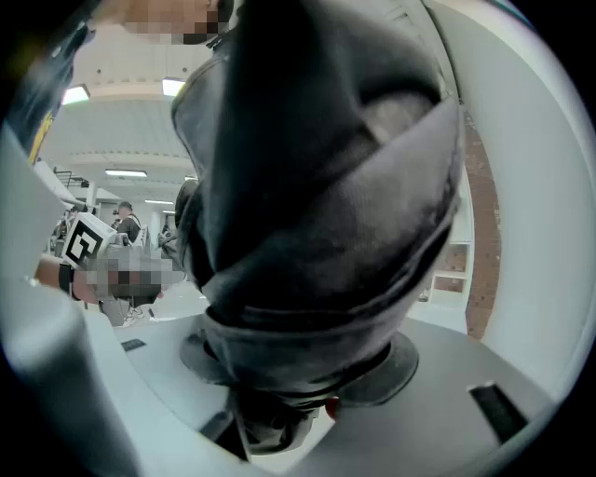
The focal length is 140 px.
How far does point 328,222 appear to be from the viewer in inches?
2.84

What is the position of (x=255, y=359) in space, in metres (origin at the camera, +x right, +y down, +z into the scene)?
(-0.028, 0.084, 0.075)

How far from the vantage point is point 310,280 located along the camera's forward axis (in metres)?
0.076

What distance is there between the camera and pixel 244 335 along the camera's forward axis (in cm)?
7.7

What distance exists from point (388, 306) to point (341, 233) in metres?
0.061

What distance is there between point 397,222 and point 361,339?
0.077 m

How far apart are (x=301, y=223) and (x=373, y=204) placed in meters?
0.040

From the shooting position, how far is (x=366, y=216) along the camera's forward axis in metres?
0.070

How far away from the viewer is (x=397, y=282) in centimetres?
8.0

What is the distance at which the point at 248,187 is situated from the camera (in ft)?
0.225

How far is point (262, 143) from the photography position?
60mm

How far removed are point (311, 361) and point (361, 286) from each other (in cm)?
6.0

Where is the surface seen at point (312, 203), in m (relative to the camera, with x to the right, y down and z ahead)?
(0.008, -0.017, 0.073)

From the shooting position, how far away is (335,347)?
0.239ft
